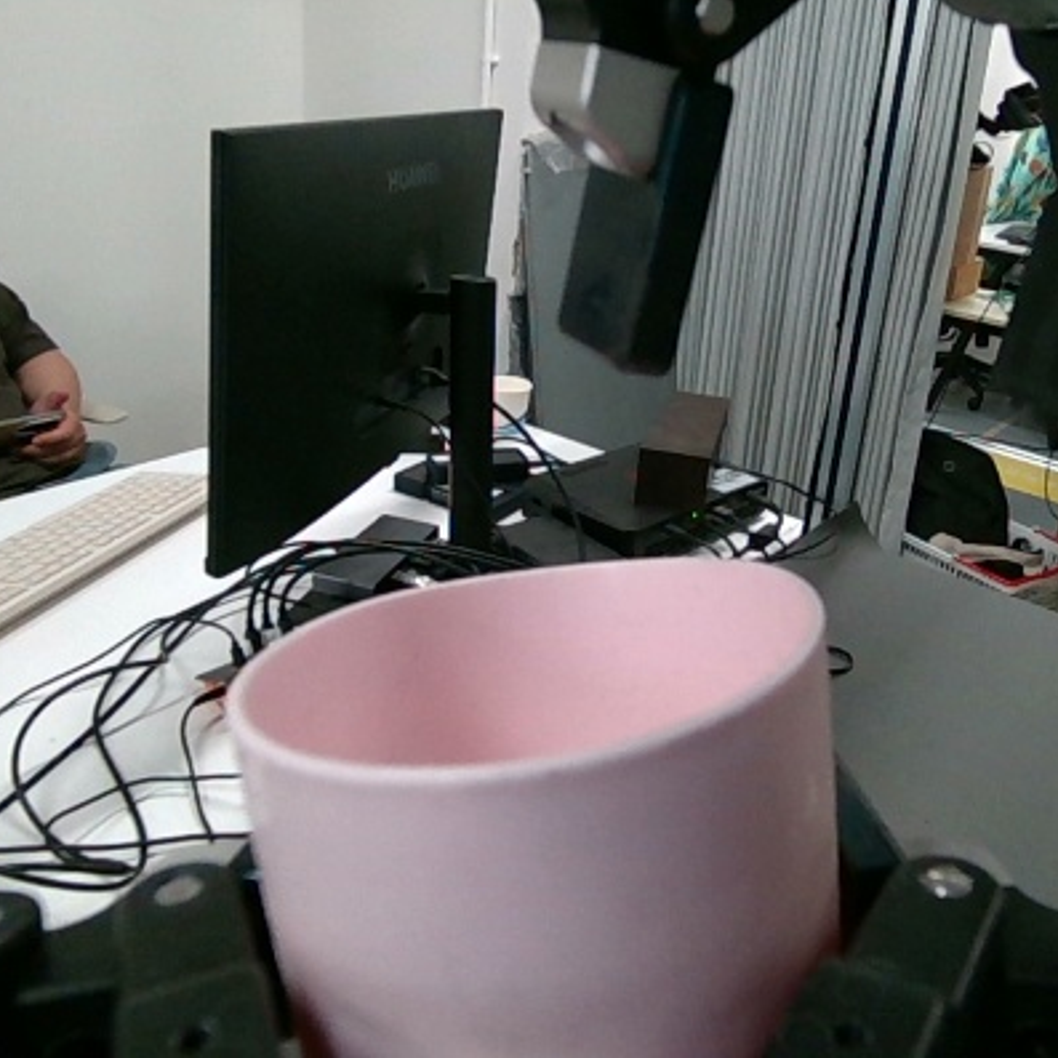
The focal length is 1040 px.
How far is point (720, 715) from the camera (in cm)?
9.4
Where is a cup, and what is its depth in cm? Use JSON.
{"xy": [544, 798], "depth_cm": 8.8}
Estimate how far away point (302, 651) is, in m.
0.127
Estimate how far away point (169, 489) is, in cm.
118.7
